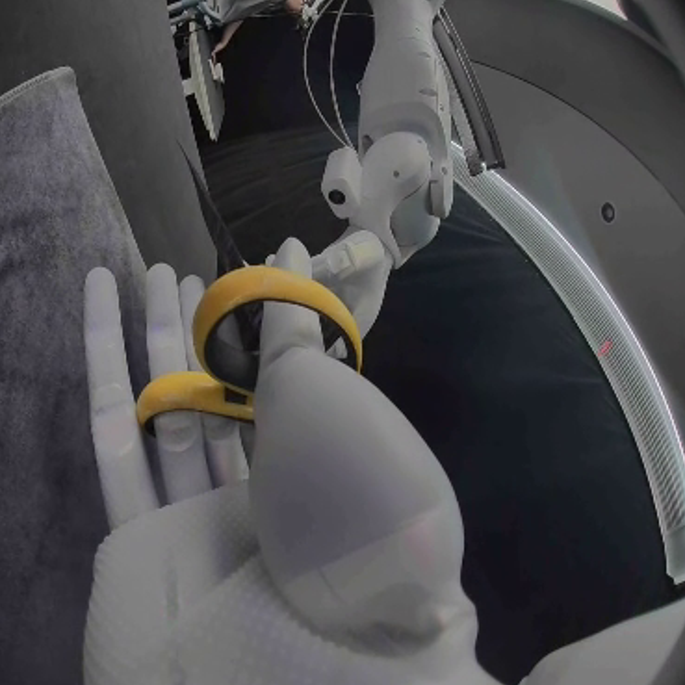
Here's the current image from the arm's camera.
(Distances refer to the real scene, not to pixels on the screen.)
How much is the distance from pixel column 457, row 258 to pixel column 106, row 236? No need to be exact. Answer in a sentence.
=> The distance is about 139 cm.
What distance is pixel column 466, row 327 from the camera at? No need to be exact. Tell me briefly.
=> Close to 101 cm.
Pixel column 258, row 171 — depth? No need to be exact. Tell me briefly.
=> Estimated at 167 cm.
